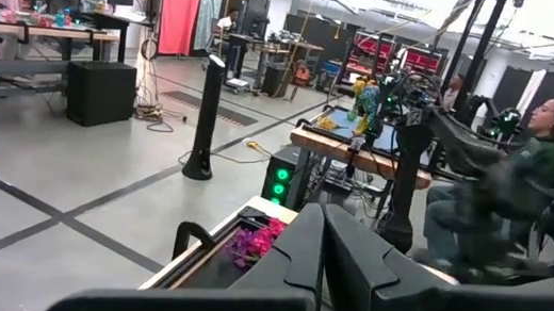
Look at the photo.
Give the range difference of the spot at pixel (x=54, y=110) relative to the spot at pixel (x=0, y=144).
0.82m
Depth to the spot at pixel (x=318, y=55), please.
5.71m
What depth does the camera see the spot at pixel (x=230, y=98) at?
5.62m
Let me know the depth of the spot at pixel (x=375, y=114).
2.02m
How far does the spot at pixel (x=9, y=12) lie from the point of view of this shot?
2.97m
